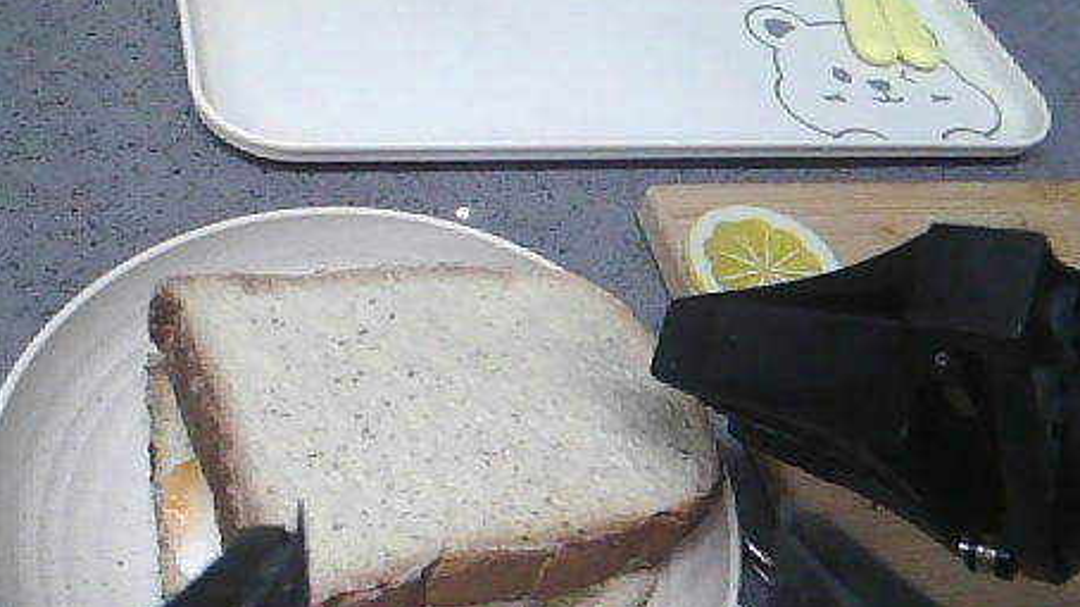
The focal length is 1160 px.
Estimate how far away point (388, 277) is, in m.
0.331
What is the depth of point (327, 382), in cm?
29.2
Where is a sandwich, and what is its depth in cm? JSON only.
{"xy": [474, 443], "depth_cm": 29.0}
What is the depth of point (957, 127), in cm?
52.5
